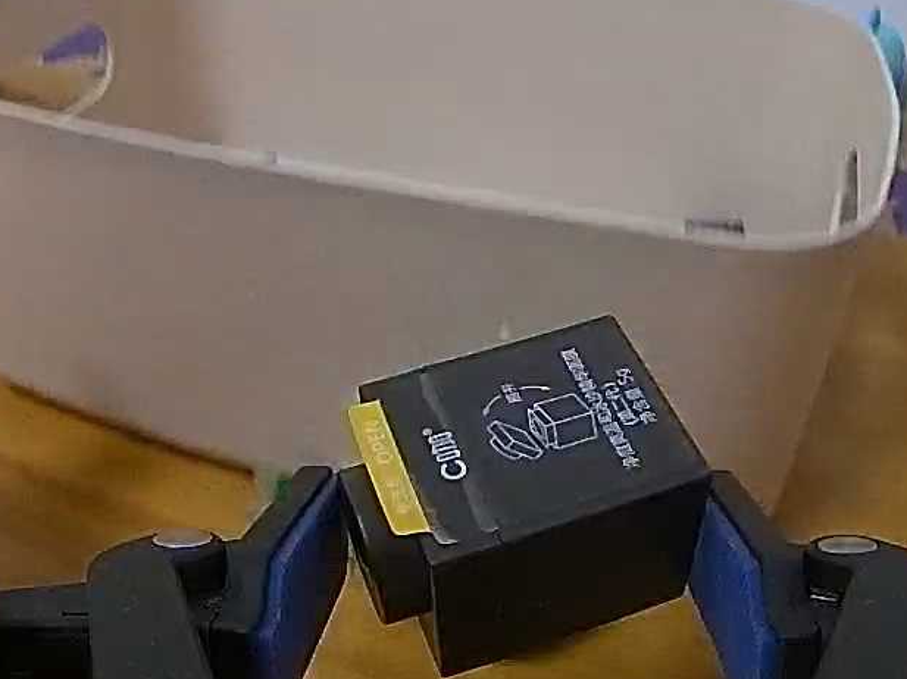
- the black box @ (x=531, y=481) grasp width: 0.042 meters.
